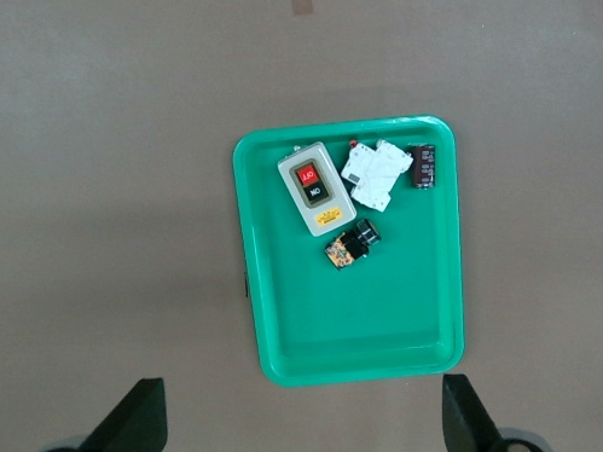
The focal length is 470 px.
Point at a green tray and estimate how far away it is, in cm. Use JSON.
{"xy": [384, 317], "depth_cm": 62.0}
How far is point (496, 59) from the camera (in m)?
0.561
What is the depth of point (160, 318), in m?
0.621
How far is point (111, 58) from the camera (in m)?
0.555
